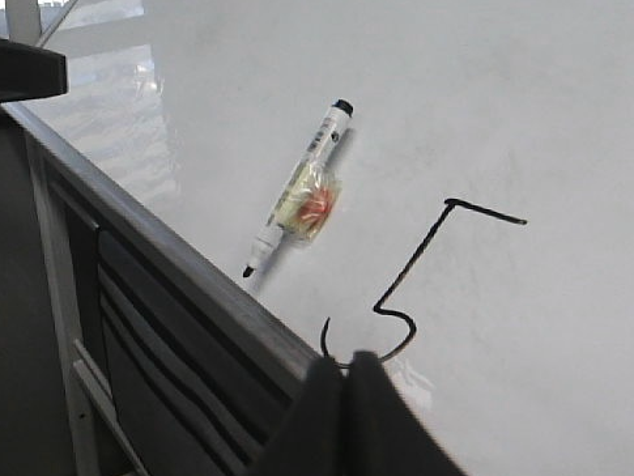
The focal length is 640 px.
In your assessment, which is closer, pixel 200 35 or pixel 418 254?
pixel 418 254

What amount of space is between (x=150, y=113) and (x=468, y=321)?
1.285 feet

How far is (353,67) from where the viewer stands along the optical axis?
45.6cm

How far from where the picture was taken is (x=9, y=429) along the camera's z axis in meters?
1.12

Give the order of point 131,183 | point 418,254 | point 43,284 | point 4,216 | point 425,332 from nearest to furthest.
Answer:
point 425,332, point 418,254, point 131,183, point 4,216, point 43,284

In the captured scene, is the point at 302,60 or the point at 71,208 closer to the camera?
the point at 302,60

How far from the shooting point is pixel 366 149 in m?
0.42

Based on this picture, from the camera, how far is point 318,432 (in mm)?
85

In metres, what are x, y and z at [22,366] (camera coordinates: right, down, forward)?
(-0.479, 0.210, 1.080)

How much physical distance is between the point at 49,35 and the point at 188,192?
438 mm

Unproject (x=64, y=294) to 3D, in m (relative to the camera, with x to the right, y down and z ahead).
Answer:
(-0.387, 0.087, 1.012)

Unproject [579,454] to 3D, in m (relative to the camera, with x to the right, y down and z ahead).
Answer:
(0.110, 0.091, 0.266)

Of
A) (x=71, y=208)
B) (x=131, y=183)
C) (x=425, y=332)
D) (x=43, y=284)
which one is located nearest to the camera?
(x=425, y=332)

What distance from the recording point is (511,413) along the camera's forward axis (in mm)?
290

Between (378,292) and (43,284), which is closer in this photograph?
(378,292)

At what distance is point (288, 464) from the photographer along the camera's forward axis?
3.08 inches

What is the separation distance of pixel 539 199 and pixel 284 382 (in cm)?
18.1

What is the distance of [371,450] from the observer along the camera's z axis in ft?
0.27

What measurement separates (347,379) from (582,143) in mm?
270

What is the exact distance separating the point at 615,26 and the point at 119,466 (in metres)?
1.22

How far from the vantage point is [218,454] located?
0.60 meters

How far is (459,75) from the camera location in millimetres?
394

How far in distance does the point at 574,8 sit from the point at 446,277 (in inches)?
6.83
